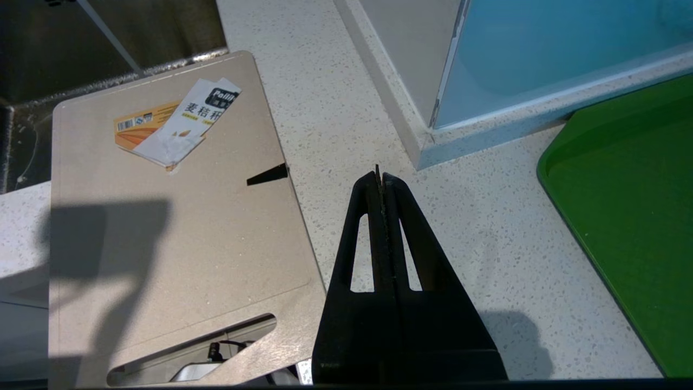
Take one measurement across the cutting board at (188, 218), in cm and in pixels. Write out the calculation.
Real size ≈ 27.4 cm
Endpoints: (49, 223), (302, 215)
Size in the image = √((302 − 49)² + (223 − 215)²) = 253 px
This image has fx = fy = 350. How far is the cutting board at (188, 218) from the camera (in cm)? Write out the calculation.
Distance from the camera = focal length × real size ÷ size in the image = 350 × 27.4 ÷ 253 = 37.9 cm
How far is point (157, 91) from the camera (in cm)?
44.5
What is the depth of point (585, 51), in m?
0.31
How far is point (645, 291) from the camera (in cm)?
31.2
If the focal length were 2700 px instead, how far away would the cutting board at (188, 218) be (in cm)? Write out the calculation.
Distance from the camera = focal length × real size ÷ size in the image = 2700 × 27.4 ÷ 253 = 292.4 cm
